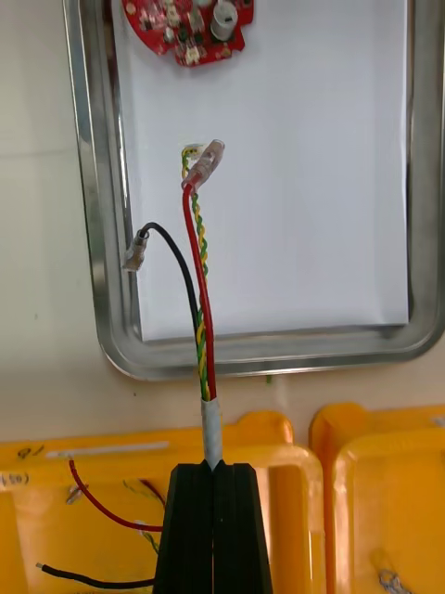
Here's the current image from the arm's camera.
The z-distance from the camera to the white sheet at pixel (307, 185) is 27.6 cm.
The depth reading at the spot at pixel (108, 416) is 30.5 cm.
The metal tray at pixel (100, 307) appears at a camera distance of 25.7 cm.
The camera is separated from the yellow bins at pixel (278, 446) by 24.0 cm.
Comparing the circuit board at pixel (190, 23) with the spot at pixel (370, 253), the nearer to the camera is the circuit board at pixel (190, 23).
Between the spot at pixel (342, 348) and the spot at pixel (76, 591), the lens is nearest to the spot at pixel (342, 348).
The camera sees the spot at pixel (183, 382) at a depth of 30.1 cm.
